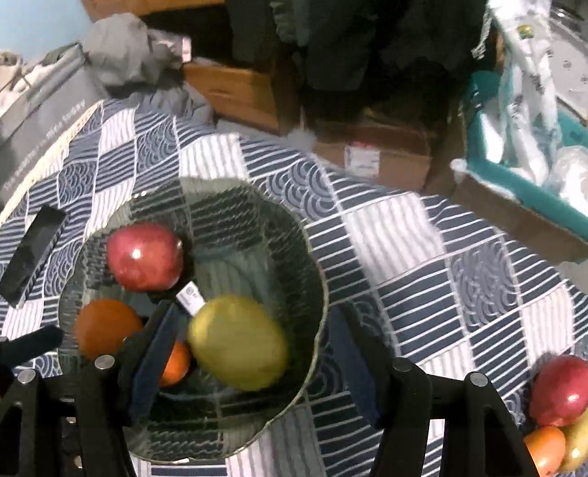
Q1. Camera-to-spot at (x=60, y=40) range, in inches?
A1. 22.2 inches

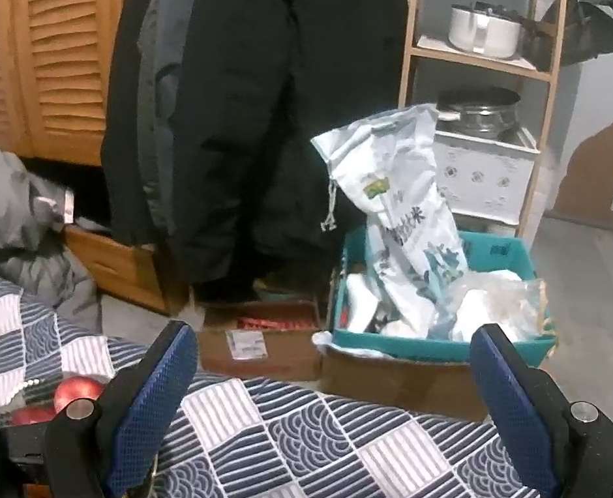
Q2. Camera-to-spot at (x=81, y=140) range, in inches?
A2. 30.5 inches

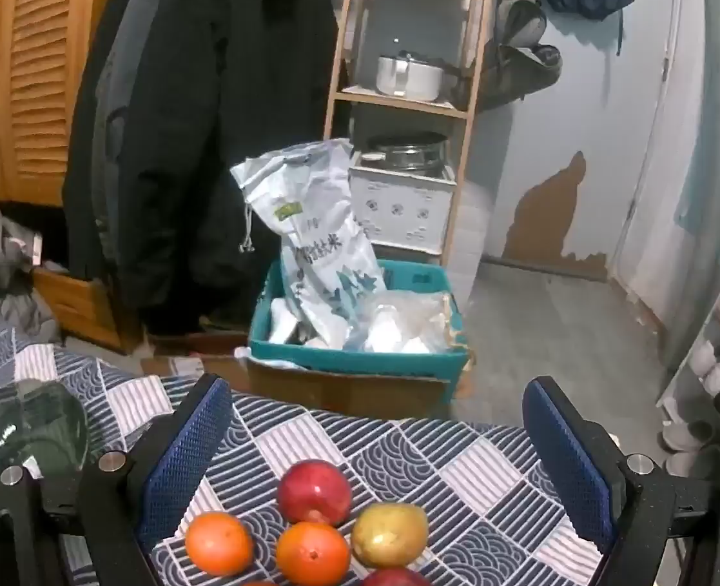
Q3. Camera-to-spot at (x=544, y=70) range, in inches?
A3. 25.6 inches

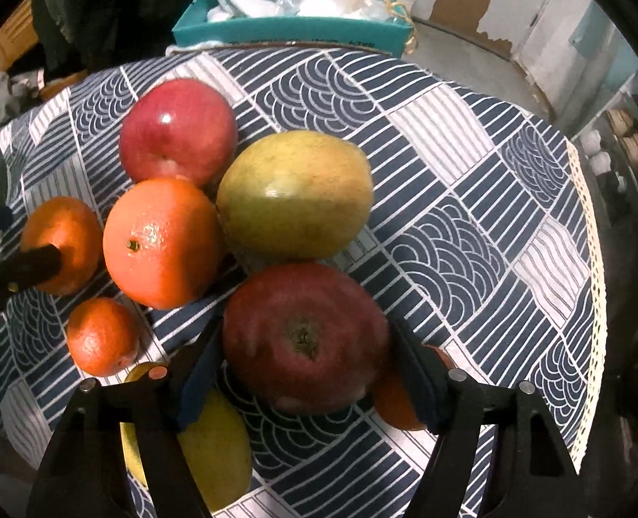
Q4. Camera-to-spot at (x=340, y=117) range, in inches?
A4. 6.7 inches

